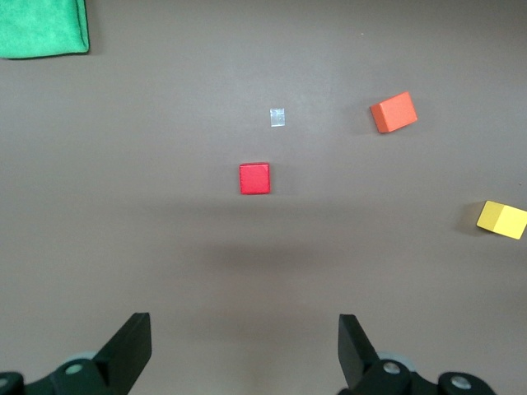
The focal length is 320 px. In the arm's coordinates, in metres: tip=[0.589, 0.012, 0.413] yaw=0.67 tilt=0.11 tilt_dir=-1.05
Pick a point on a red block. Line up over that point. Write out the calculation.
Red block: at (255, 174)
Going straight down, the gripper lands at: (263, 193)
Error right in the picture ≈ -0.012 m
Error up in the picture ≈ 0.032 m
Picture right, in the arm's axes = (cos(yaw), sin(yaw)) = (cos(0.67), sin(0.67)) = (0.784, 0.621)
Picture up, in the arm's axes = (-sin(yaw), cos(yaw)) = (-0.621, 0.784)
Move = error right · picture right + error up · picture up = -0.012 · (0.784, 0.621) + 0.032 · (-0.621, 0.784) = (-0.029, 0.018) m
New position = tip + move = (0.589, 0.012) + (-0.029, 0.018) = (0.560, 0.030) m
Distance to move = √((-0.029)² + 0.018²) = 0.034 m
Lined up to begin with (within 0.02 m)? 0.034 ≥ 0.02, so no
